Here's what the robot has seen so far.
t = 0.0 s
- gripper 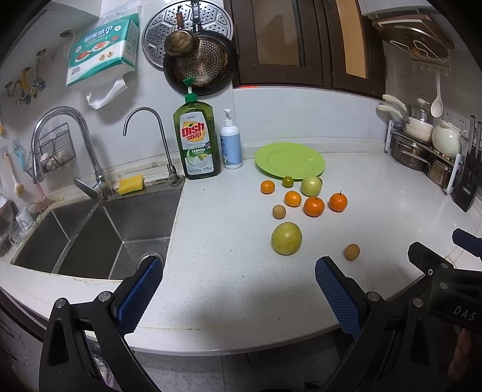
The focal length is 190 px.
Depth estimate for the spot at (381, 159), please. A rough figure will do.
Approx. 601 millimeters

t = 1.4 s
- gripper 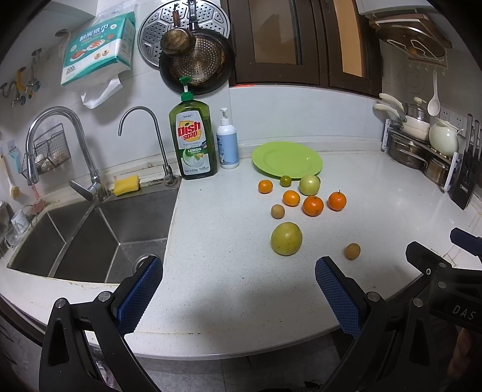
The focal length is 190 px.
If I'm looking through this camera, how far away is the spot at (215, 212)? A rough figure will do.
Approx. 390 millimeters

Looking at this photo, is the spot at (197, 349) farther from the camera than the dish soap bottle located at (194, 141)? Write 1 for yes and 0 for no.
0

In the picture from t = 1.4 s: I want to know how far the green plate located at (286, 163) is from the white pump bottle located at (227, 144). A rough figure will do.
Approx. 187 millimeters

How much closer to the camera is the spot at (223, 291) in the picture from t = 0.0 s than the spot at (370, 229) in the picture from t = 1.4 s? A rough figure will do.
59 millimeters

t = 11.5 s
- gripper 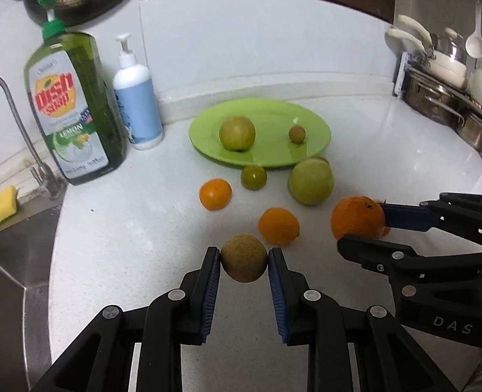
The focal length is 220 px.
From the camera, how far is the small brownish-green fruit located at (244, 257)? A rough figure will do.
Approx. 112 millimeters

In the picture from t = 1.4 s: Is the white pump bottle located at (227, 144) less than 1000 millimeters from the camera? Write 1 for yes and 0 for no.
1

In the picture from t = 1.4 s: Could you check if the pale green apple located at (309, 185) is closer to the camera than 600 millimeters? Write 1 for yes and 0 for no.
1

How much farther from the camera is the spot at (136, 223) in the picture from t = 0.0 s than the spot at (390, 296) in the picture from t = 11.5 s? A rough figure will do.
440 millimeters

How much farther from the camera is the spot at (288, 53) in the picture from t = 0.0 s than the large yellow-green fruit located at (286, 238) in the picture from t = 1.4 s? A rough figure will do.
250 millimeters

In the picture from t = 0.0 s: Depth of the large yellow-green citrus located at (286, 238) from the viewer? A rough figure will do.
Approx. 263 millimeters

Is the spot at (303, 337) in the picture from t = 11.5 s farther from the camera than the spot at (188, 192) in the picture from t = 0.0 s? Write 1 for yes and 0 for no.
0

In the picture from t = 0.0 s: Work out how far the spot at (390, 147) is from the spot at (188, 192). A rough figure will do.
Approx. 897 millimeters

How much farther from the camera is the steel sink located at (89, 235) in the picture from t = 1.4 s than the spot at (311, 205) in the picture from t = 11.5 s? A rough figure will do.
215 millimeters

